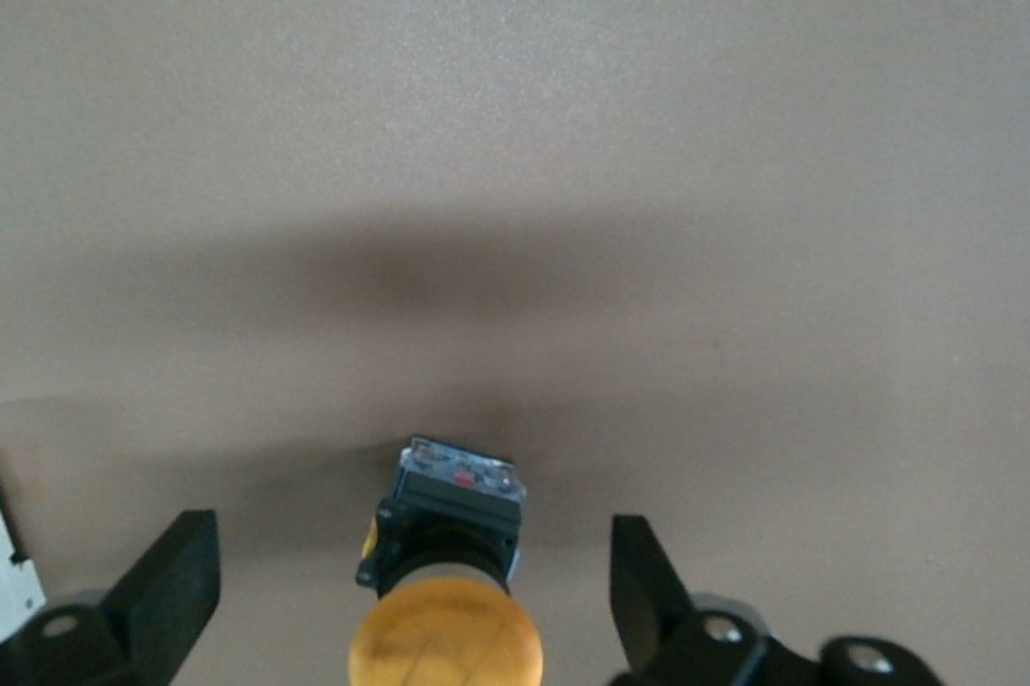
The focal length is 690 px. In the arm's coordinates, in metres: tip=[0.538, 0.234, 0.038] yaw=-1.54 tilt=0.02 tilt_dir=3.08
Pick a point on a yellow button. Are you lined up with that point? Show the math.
Yellow button: pixel (445, 640)
Spot straight below the gripper: (422, 534)
Error right in the picture ~ 0.006 m
Error up in the picture ~ -0.005 m
Picture right, in the arm's axes = (cos(yaw), sin(yaw)) = (cos(-1.54), sin(-1.54)) = (0.031, -1.000)
Picture up, in the arm's axes = (-sin(yaw), cos(yaw)) = (1.000, 0.031)
Move = error right * picture right + error up * picture up = 0.006 * (0.031, -1.000) + (-0.005) * (1.000, 0.031) = (-0.005, -0.006) m
New position = tip + move = (0.538, 0.234) + (-0.005, -0.006) = (0.533, 0.228) m
Length of the move = sqrt((-0.005)**2 + (-0.006)**2) = 0.008 m
Lined up (within 0.02 m)? 0.008 < 0.02, so yes
